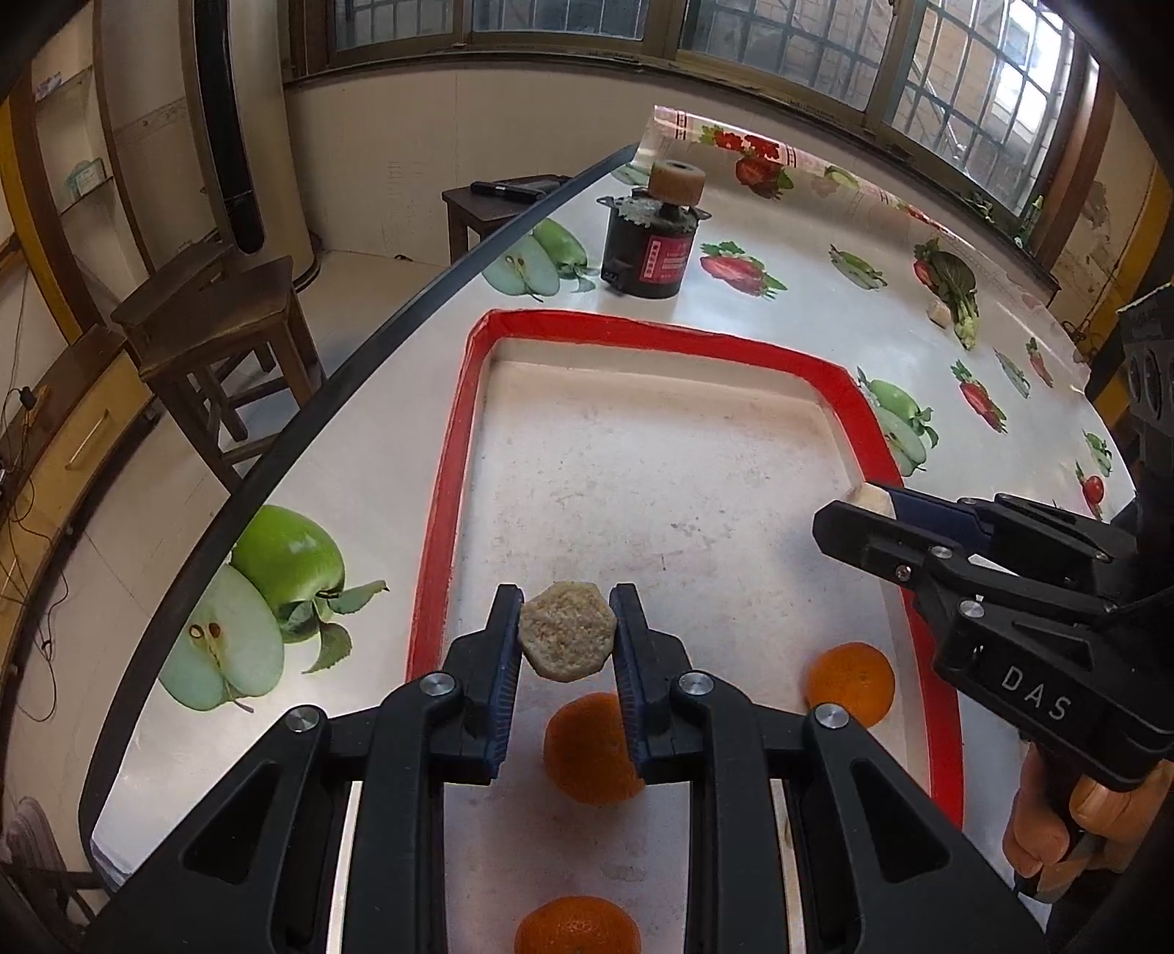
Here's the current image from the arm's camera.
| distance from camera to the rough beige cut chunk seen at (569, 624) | 10.3 cm |
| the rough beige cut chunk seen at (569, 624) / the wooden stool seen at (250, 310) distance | 93.7 cm |
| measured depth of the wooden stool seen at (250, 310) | 69.3 cm |
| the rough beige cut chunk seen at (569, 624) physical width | 2.3 cm |
